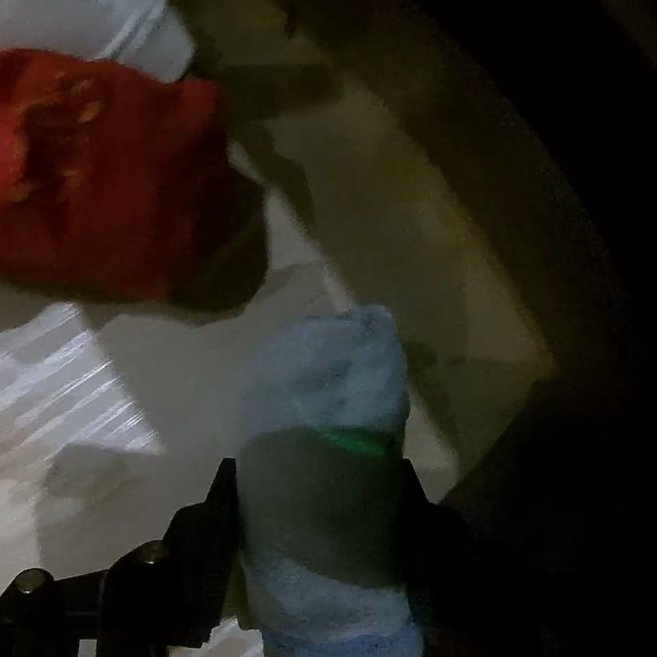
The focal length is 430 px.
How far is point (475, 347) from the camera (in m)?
0.168
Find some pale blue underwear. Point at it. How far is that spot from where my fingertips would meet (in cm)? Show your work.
Where the fingertips would meet: pixel (320, 479), depth ≈ 12.9 cm
Pale blue underwear: pixel (324, 445), depth ≈ 9.5 cm
Ahead = object depth - fingertip depth = 9.5 - 12.9 = -3.4 cm
Right of the fingertips ≈ 0.1 cm
Down from the fingertips ≈ -1.8 cm
Total distance = sqrt(ahead^2 + right^2 + down^2) = sqrt((-3.4)^2 + 0.1^2 + (-1.8)^2) = 3.8 cm
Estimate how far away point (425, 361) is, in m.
0.158
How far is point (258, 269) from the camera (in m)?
0.141
